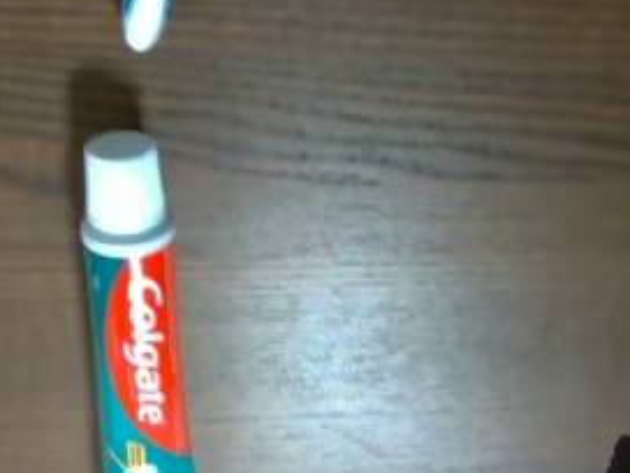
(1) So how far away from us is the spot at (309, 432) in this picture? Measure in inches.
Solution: 9.1 inches or so.
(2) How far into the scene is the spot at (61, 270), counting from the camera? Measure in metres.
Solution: Depth: 0.188 metres.
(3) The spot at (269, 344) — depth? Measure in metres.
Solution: Roughly 0.212 metres from the viewpoint.
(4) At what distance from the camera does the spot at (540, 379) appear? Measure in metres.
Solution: Maybe 0.238 metres.
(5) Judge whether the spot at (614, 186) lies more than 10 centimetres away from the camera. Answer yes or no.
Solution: yes
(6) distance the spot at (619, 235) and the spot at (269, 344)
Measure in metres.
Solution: 0.100 metres or so.
